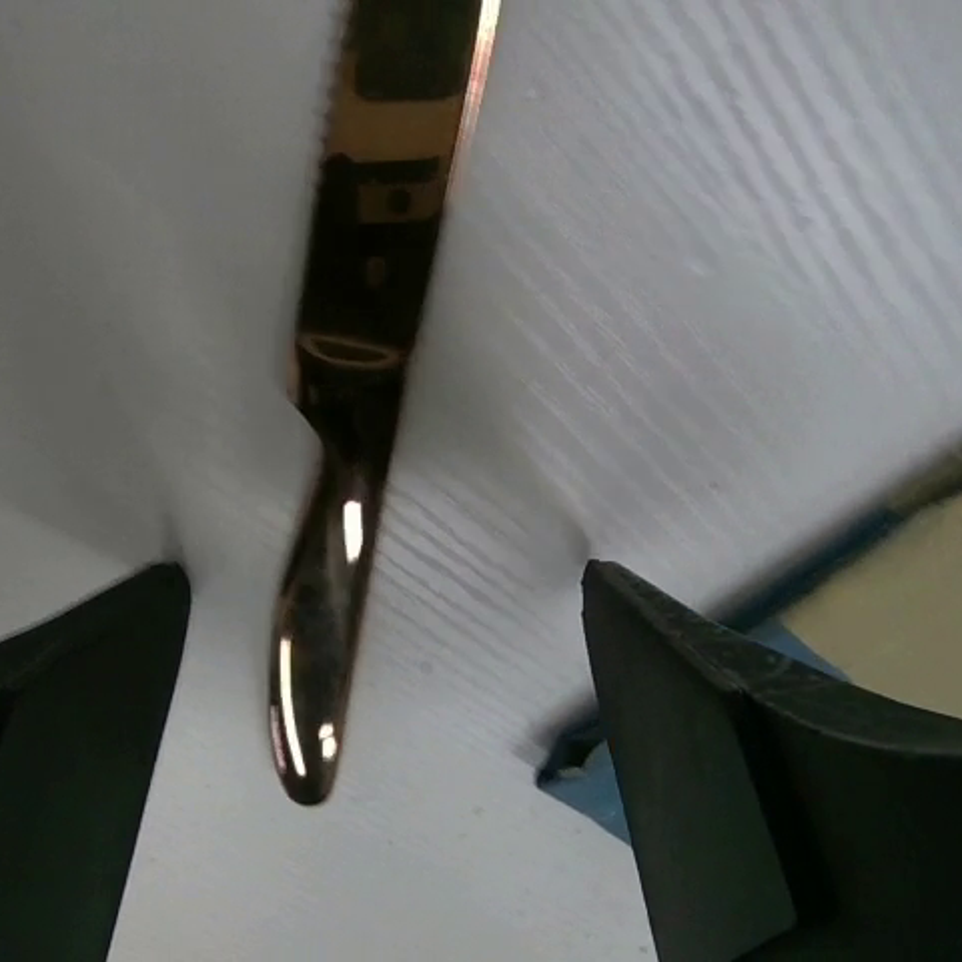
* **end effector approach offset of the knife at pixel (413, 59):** 31 millimetres
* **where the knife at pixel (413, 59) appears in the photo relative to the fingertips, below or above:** above
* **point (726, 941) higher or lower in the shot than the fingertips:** lower
